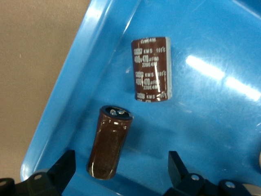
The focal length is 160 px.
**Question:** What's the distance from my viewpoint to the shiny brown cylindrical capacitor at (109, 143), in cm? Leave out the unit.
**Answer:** 12.8

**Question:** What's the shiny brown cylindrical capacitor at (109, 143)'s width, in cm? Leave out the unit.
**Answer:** 2.4

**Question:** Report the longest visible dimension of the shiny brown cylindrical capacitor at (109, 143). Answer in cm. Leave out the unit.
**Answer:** 6.5

